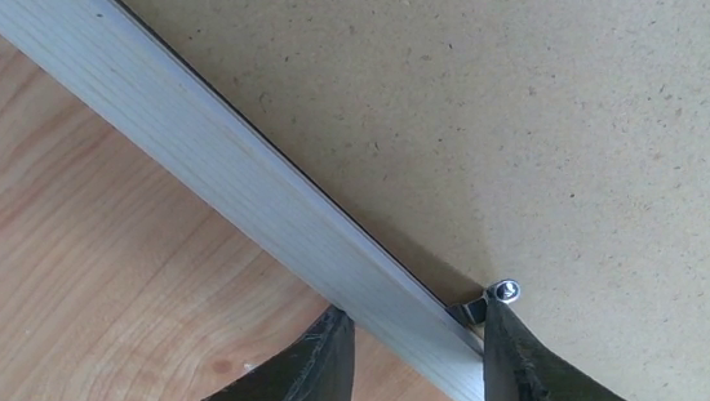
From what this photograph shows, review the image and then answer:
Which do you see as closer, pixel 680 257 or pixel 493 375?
pixel 493 375

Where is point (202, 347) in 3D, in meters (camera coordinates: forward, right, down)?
(0.160, -0.042, 0.042)

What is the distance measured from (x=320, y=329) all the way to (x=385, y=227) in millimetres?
35

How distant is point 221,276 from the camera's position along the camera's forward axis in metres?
0.150

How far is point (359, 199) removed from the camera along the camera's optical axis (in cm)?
13.7

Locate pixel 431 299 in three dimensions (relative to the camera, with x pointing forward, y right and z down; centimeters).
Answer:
(14.6, 2.1, 2.6)

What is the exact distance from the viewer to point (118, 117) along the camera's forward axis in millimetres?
121

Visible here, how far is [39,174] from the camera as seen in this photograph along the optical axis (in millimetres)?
137

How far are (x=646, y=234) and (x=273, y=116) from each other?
0.100 metres

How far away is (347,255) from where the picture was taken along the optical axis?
0.440 feet

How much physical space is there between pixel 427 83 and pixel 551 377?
0.224ft

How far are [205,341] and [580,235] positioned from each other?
0.107 m

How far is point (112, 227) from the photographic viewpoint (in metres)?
0.143

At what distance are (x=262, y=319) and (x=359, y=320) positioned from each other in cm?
3.0

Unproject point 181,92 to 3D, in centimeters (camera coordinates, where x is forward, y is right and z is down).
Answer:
(11.8, -3.4, -2.1)

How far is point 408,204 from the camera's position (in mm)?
138

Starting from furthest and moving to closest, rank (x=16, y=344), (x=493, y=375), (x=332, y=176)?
(x=16, y=344)
(x=332, y=176)
(x=493, y=375)

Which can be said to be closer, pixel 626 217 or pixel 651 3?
pixel 651 3

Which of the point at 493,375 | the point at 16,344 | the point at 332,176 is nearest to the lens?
the point at 493,375

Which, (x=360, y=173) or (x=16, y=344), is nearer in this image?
(x=360, y=173)

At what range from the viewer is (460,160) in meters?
0.132

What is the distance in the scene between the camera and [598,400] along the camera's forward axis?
0.253 feet

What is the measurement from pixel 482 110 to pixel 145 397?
12.6 cm
